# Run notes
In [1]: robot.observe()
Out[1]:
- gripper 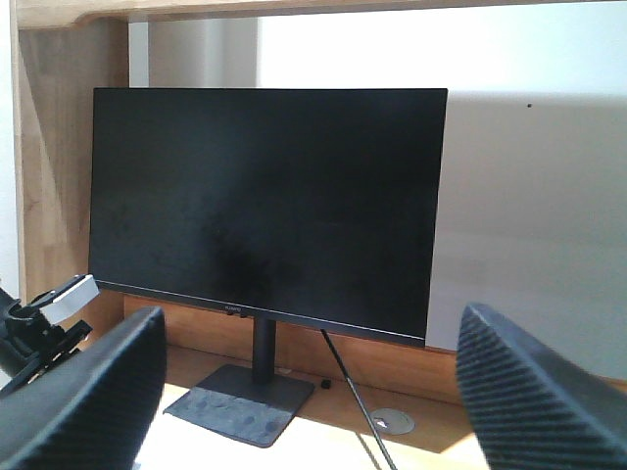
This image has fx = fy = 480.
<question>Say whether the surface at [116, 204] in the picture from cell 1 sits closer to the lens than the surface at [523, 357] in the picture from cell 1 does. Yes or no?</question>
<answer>No</answer>
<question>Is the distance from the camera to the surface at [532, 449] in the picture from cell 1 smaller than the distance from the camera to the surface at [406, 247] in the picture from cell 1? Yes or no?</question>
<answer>Yes</answer>
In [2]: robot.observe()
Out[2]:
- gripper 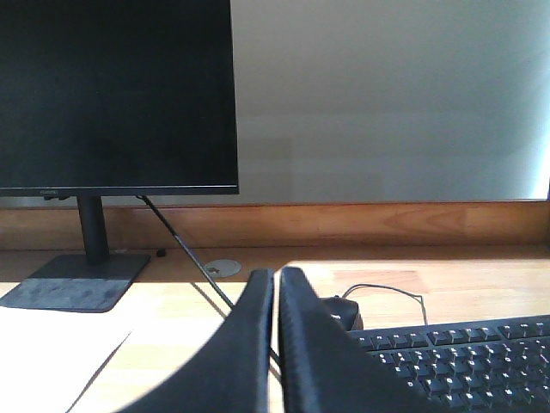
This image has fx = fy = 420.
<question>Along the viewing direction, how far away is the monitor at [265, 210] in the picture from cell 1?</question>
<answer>Approx. 26.5 inches</answer>
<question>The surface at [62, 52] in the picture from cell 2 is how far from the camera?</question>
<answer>Approx. 22.3 inches</answer>
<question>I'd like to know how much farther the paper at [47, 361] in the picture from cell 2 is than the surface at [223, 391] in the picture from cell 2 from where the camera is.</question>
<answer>Approx. 17.1 inches</answer>
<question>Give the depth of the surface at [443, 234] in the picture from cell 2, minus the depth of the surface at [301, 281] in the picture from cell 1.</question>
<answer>5.4 inches</answer>
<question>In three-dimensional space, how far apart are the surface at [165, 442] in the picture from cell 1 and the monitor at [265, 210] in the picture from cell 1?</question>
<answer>Approx. 13.3 inches</answer>
